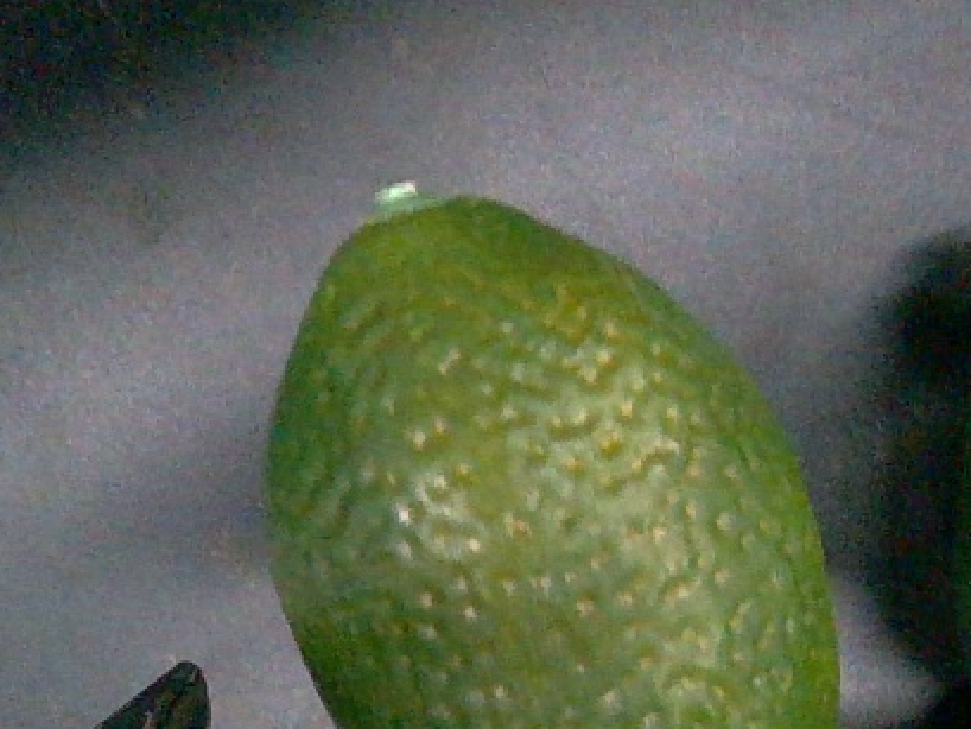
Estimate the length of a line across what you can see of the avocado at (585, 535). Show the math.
Real size ~ 5.1 cm
Endpoints: (305, 661), (788, 446)
Size in the image = sqrt((788 - 305)**2 + (661 - 446)**2) = 529 px
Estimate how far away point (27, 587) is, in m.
0.132
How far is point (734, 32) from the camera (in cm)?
12.1
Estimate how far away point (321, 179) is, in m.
0.124
